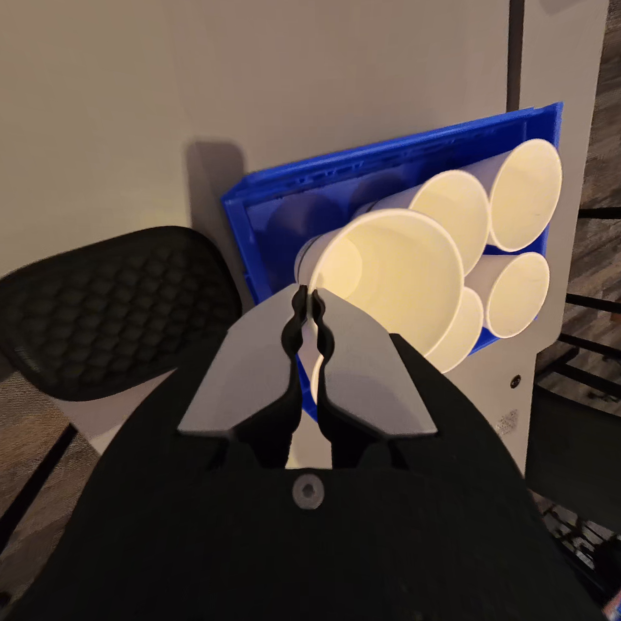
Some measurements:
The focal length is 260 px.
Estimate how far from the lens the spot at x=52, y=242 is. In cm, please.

20.6 cm

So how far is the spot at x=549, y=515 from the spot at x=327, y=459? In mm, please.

4455 mm

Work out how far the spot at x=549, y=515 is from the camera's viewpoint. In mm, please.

3082 mm

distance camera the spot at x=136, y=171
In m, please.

0.213 m

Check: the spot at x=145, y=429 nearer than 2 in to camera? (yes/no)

no

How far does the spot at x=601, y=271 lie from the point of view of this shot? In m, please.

1.901 m

